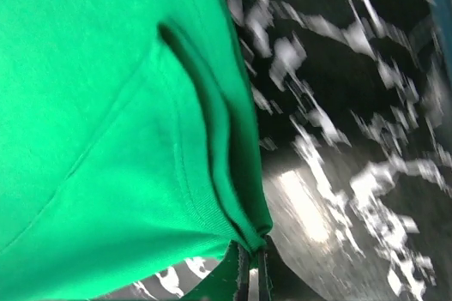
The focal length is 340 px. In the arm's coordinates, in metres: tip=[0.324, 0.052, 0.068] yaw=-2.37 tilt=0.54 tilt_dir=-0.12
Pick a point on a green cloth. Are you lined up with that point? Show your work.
Green cloth: pixel (120, 157)
Spot straight below the gripper: (290, 190)
Gap right in the picture ~ -0.106 m
Gap up in the picture ~ 0.015 m
Picture right, in the arm's axes = (cos(yaw), sin(yaw)) = (cos(-2.37), sin(-2.37)) = (-0.717, -0.697)
Picture up, in the arm's axes = (-sin(yaw), cos(yaw)) = (0.697, -0.717)
Move = gap right * picture right + gap up * picture up = -0.106 * (-0.717, -0.697) + 0.015 * (0.697, -0.717) = (0.086, 0.063) m
New position = tip + move = (0.324, 0.052) + (0.086, 0.063) = (0.410, 0.115) m
Length of the move = sqrt(0.086**2 + 0.063**2) = 0.107 m
Lined up (within 0.02 m)? 0.107 >= 0.02, so no
